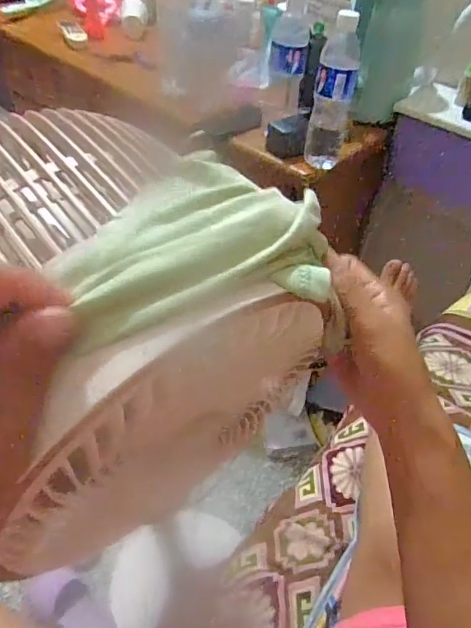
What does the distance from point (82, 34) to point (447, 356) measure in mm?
1026

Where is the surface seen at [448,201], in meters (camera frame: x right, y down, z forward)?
(0.423, -0.218, 0.918)

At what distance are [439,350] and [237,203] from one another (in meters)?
0.710

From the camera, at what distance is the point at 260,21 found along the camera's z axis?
111.8cm

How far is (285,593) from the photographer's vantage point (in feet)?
1.690

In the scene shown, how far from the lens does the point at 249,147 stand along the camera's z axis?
870 millimetres

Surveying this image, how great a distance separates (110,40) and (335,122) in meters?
0.644

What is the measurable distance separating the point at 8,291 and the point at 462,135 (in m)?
0.921

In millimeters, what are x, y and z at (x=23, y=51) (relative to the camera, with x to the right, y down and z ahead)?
(-511, -629, 1216)

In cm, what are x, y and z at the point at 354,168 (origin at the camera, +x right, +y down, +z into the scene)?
(22.1, -26.1, 86.5)

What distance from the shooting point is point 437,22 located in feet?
3.152

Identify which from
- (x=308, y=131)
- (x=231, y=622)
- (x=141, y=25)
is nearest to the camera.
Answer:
(x=231, y=622)

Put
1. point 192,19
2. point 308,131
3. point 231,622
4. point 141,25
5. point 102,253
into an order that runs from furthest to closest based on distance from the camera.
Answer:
point 141,25, point 192,19, point 308,131, point 231,622, point 102,253

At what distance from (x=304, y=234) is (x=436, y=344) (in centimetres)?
69.3

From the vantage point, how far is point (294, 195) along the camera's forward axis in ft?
2.810

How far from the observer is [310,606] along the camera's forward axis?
0.503m

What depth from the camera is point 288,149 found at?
82.7cm

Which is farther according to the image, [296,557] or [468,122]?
[468,122]

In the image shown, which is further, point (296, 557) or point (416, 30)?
point (416, 30)

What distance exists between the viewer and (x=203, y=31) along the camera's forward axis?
2.929ft

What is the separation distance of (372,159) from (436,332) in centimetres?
34.7

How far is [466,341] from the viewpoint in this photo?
0.835 metres
